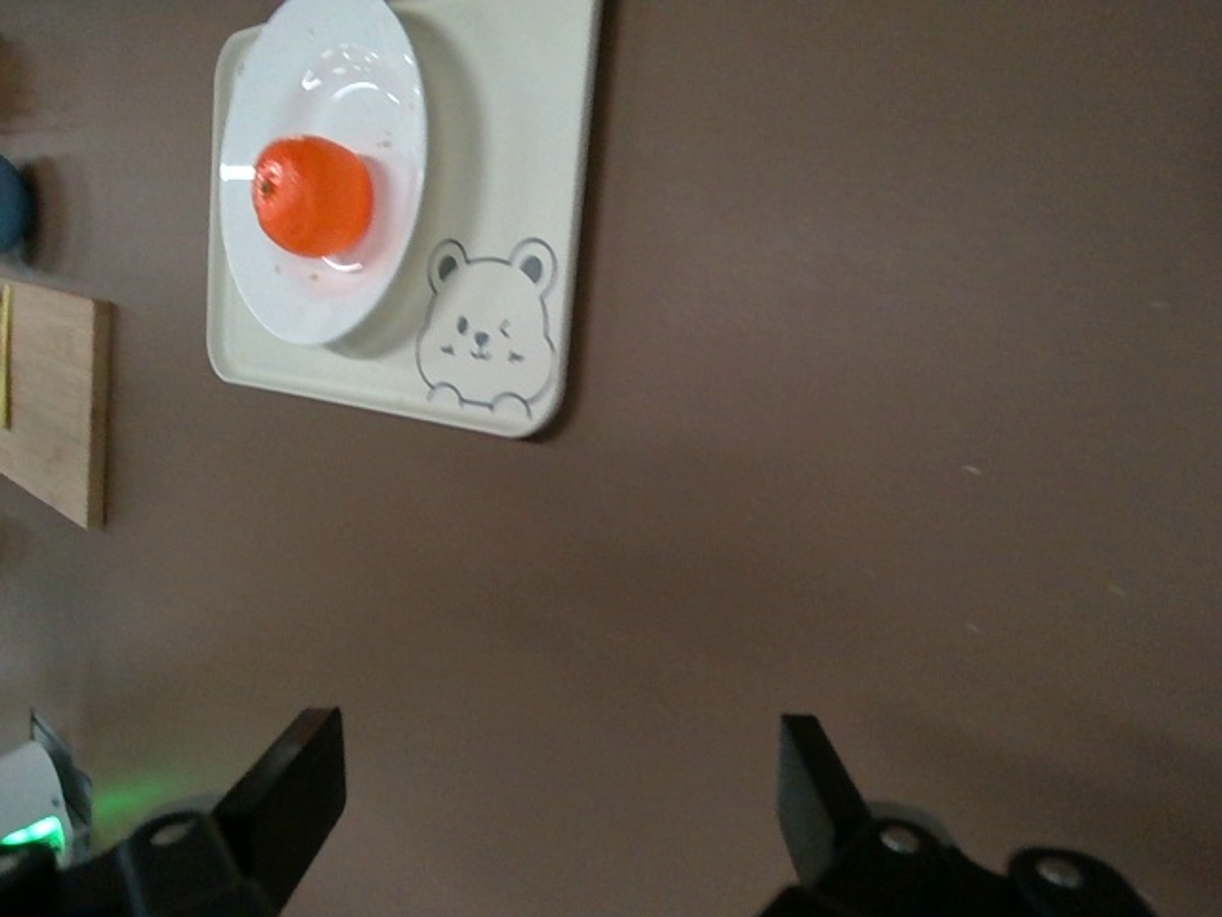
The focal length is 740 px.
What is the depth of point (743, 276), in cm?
34.6
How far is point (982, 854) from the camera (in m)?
0.299
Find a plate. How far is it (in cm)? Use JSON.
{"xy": [354, 67], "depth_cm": 47.6}
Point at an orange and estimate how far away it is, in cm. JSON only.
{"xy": [316, 193], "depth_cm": 44.1}
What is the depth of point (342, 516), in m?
0.531
